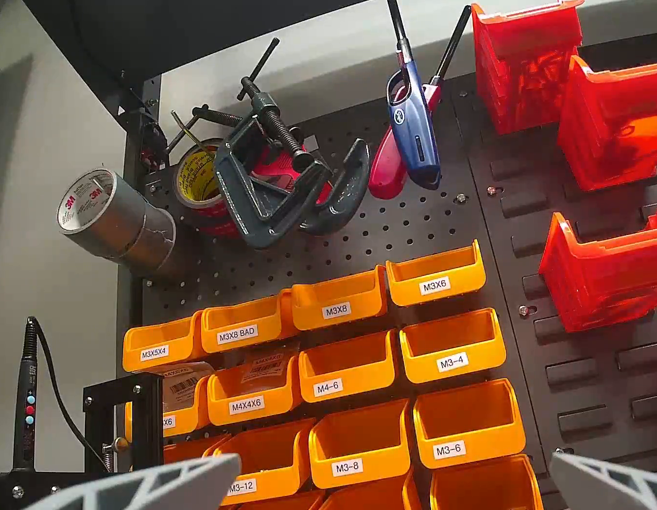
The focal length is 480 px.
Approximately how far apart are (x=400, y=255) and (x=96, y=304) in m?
0.57

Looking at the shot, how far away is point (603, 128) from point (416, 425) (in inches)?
12.41

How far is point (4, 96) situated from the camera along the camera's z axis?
4.128ft

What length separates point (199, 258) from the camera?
2.111 feet

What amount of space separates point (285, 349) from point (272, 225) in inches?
5.23

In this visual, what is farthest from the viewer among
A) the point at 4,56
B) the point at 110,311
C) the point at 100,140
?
the point at 4,56

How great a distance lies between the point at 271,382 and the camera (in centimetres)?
47.2

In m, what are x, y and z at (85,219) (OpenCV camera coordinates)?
(-0.270, -0.043, 0.541)

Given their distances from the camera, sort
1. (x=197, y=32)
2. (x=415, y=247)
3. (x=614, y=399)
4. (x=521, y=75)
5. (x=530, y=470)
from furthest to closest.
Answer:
(x=197, y=32) > (x=415, y=247) > (x=521, y=75) > (x=614, y=399) > (x=530, y=470)

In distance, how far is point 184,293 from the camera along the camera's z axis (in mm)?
635

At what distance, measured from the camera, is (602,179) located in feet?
1.56

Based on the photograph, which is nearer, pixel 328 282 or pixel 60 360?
pixel 328 282

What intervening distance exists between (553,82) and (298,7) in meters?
0.40

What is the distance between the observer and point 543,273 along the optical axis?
47.0 centimetres

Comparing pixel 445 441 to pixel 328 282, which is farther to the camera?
pixel 328 282

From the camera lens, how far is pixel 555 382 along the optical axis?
17.13 inches

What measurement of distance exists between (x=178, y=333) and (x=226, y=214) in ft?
0.49

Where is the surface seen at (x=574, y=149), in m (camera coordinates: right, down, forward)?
(0.258, -0.118, 0.483)

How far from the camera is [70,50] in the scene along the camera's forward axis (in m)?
0.70

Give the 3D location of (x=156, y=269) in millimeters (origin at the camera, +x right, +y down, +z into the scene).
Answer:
(-214, 15, 605)

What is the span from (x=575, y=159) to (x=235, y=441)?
46.7 cm

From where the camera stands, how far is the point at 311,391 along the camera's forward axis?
43.5cm

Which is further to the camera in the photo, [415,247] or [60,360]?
[60,360]
